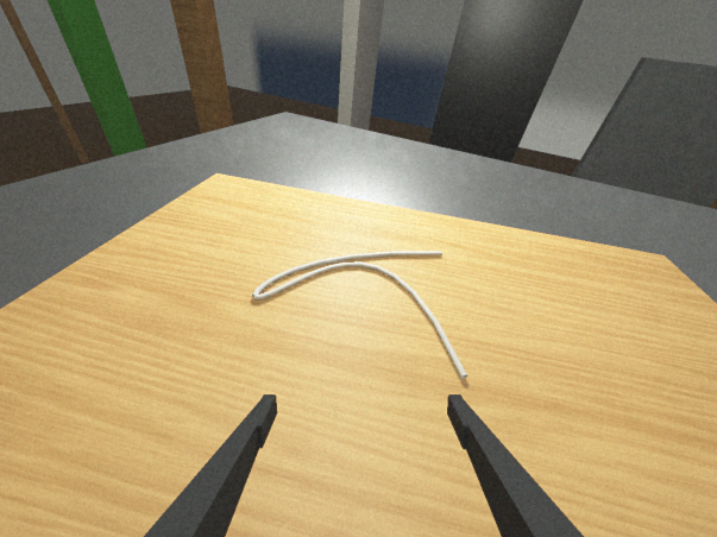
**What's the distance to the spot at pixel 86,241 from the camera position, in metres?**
approximately 0.303 m

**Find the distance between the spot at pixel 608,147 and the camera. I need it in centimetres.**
approximately 211.7 cm

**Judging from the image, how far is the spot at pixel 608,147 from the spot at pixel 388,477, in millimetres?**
approximately 2828 mm

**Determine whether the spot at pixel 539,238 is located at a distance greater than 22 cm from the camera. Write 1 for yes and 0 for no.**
1

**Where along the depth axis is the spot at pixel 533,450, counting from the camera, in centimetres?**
approximately 18.8 cm

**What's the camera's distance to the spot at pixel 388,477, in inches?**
approximately 6.6 in

